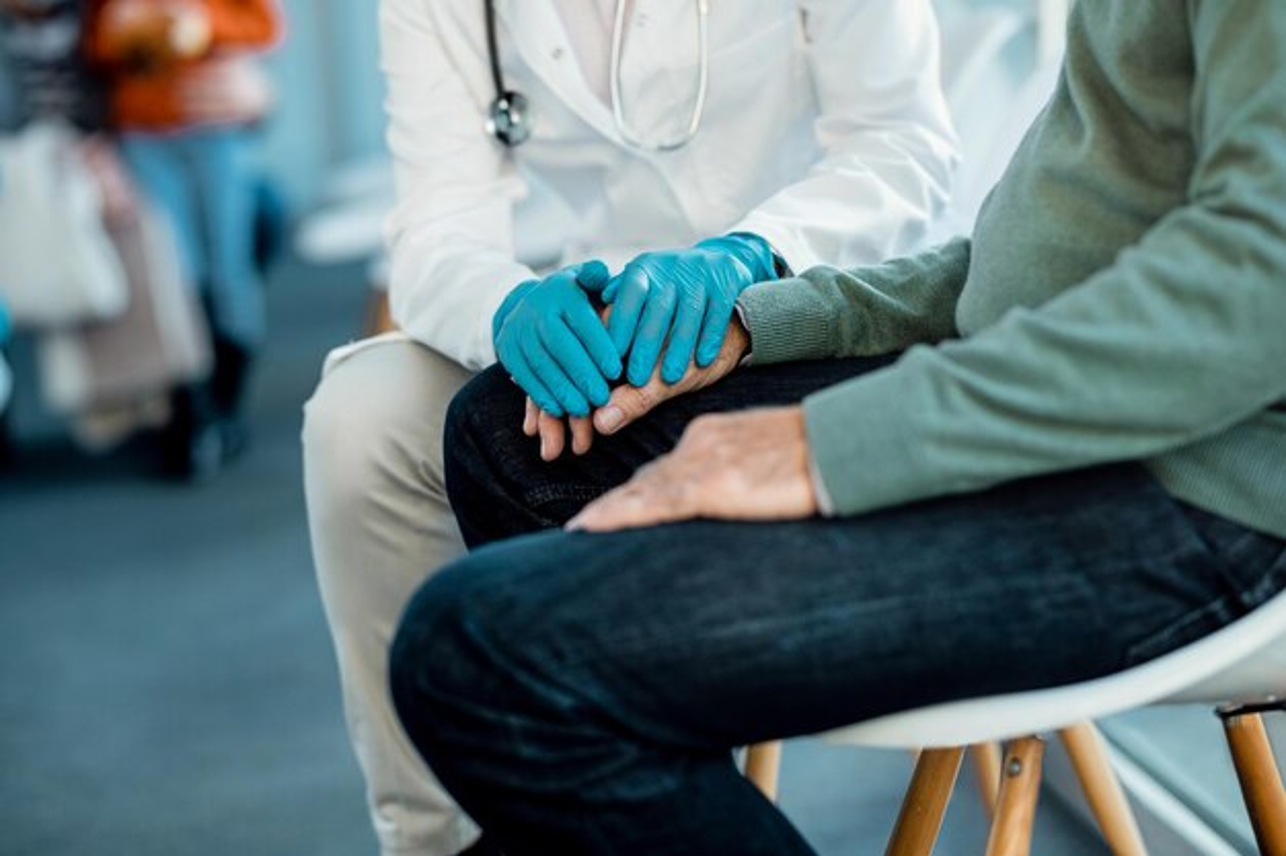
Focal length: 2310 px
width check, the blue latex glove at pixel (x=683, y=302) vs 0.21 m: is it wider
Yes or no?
No
